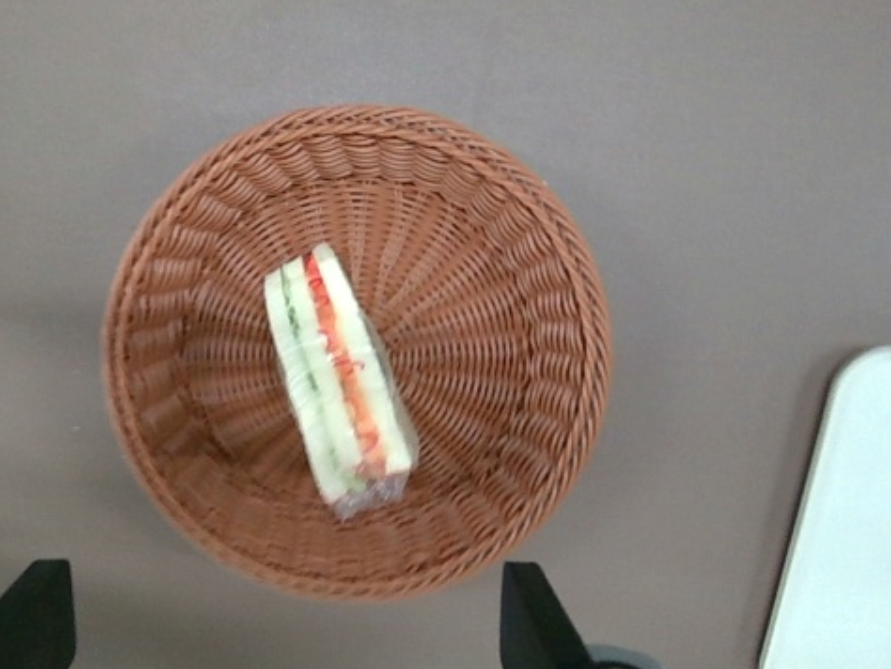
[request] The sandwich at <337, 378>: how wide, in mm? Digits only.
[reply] 55
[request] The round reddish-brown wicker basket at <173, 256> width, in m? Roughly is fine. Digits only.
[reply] 0.29
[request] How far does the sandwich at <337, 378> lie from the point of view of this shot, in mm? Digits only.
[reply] 375
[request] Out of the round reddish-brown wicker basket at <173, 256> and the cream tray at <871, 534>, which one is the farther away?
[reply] cream tray
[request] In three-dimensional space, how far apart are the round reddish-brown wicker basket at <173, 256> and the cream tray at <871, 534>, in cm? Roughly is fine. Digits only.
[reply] 50
